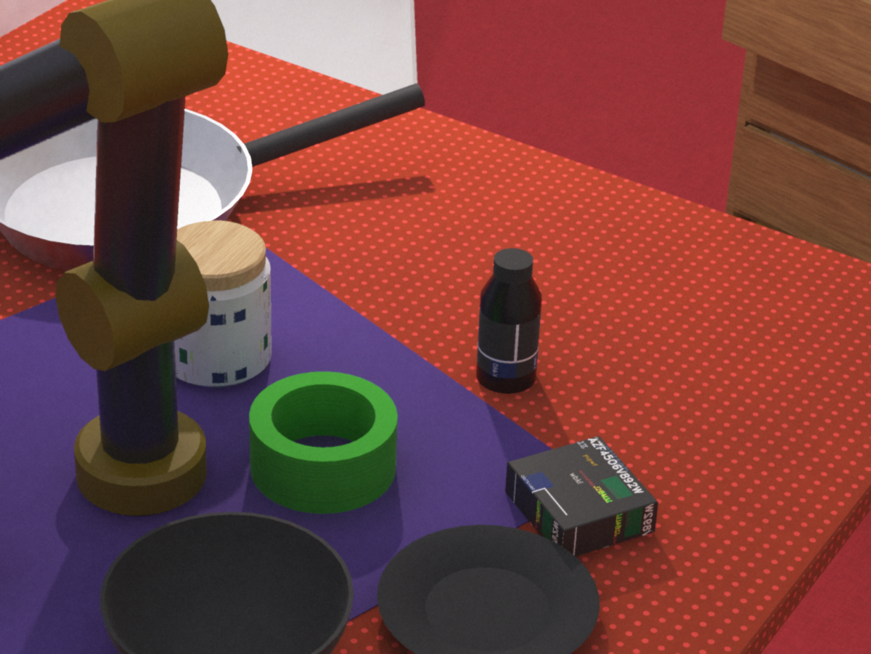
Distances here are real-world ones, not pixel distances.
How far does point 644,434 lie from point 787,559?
16.7 centimetres

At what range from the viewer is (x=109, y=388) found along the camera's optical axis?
5.058ft

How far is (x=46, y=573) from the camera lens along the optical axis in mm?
1528

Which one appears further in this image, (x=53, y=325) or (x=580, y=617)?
(x=53, y=325)

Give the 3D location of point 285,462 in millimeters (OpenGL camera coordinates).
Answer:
(-107, -96, -1571)

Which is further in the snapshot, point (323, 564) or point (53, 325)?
point (53, 325)

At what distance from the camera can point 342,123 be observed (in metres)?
1.941

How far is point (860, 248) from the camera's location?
2.867 metres

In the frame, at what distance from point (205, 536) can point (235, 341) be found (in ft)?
0.730

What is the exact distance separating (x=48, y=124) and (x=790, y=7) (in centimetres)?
147.5

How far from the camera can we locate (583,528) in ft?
5.078

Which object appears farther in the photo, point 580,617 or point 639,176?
point 639,176

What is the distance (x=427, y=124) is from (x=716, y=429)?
507 millimetres

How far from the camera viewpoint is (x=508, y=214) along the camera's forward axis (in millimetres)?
1934

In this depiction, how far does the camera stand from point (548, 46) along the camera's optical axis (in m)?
3.991

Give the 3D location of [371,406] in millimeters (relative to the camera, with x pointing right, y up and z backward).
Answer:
(-47, -58, -1622)

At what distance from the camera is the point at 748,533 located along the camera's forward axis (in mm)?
1590
